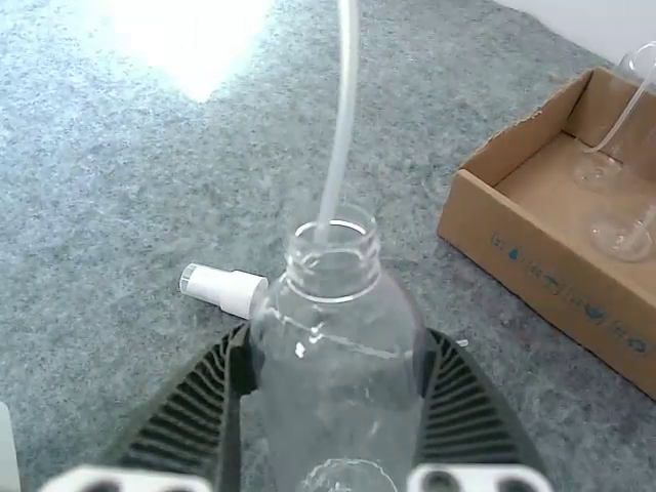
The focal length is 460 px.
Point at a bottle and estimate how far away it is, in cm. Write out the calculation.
Location: (338, 332)
Edges: (252, 349), (422, 349)
Span in the image = 422 - 252 = 170 px
True span: about 4.3 cm
Distance from the camera = focal length * true span / span in the image = 460 * 4.3 / 170 = 11.6 cm
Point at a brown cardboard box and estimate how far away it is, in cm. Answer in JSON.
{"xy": [518, 212], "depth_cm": 23.3}
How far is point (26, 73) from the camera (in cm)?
34.9
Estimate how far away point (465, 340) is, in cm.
24.1
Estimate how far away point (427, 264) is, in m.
0.267
